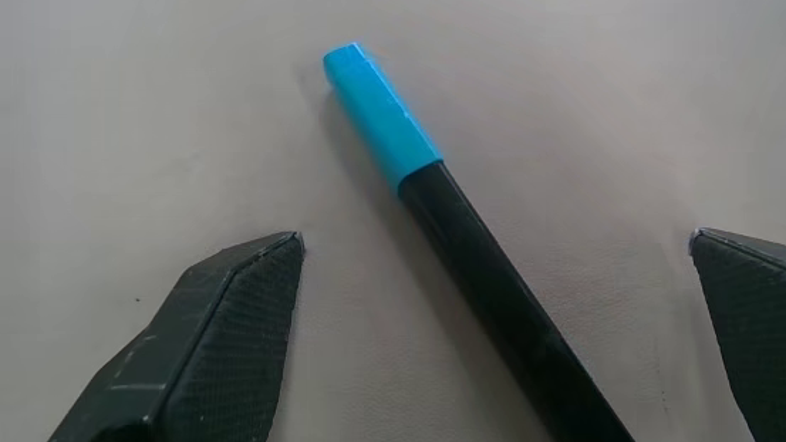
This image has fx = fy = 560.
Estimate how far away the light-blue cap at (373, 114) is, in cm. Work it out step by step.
Physical size: about 1.0 cm
Edge pixels: (355, 126), (400, 98)
Size in the image = sqrt((400 - 355)^2 + (126 - 98)^2) = 53 px
Depth = focal length * physical size / size in the image = 560 * 1.0 / 53 = 10.6 cm
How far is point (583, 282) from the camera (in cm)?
10.3
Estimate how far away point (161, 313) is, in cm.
6.7
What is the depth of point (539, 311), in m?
0.093
